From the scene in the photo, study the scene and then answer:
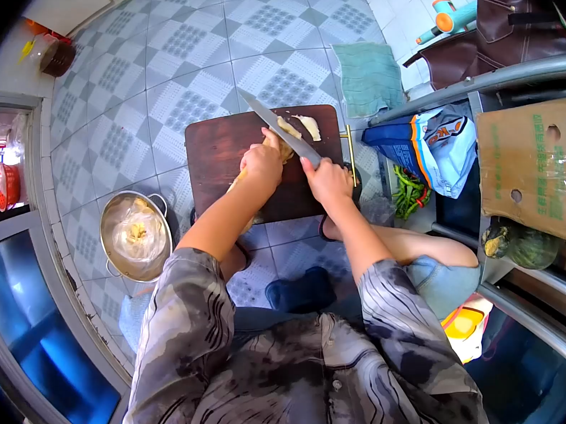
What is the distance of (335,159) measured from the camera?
1.577ft

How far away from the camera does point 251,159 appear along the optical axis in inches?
15.86

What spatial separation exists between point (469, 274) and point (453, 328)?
0.268 m

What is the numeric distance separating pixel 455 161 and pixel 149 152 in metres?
0.841

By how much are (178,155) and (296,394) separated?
662 mm

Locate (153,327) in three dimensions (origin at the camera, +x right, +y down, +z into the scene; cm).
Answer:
(-13.3, 11.5, 17.3)

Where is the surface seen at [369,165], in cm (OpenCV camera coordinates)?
(27.7, -14.9, 66.0)

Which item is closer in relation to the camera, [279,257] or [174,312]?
[174,312]

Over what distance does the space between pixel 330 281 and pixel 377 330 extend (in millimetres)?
486

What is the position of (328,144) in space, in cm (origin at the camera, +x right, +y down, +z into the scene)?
(10.2, -15.4, 47.7)

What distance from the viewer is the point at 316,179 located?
0.434 metres

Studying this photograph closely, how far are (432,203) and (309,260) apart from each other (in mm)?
467

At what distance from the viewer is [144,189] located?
0.624 metres

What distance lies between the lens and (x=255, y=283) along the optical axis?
70.3 cm

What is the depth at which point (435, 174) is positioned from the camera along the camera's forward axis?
387mm

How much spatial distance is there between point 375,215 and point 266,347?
514mm

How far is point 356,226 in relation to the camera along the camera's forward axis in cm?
36.2

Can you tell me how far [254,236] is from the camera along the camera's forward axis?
0.683 metres

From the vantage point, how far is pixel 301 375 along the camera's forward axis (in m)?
0.200
